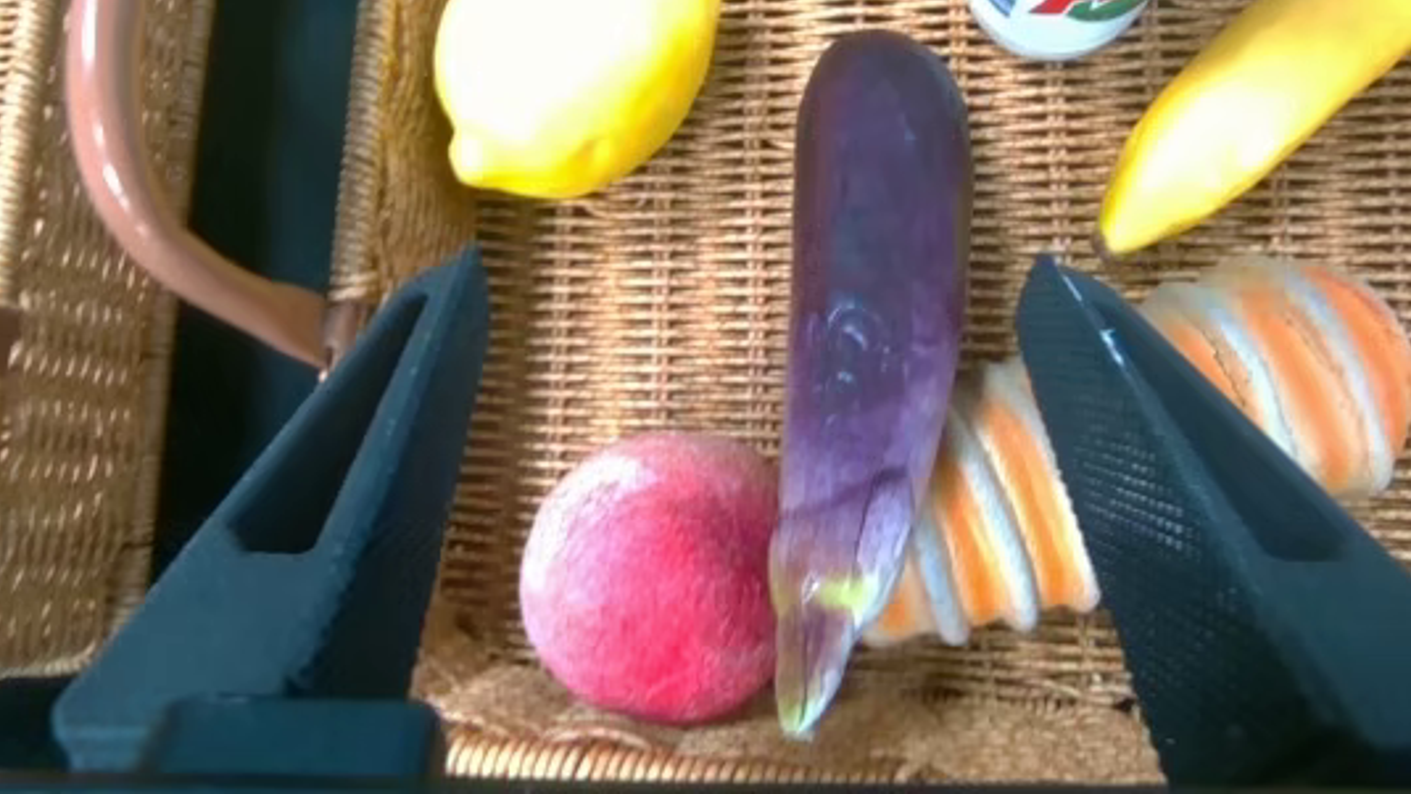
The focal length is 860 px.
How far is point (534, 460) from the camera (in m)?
0.26
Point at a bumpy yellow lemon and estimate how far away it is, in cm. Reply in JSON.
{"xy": [578, 17], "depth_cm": 21.0}
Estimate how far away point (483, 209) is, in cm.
26.5
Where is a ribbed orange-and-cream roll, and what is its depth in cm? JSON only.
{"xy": [1288, 333], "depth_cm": 19.6}
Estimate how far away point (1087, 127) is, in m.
0.25
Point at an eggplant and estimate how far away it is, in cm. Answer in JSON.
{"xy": [884, 112], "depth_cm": 20.7}
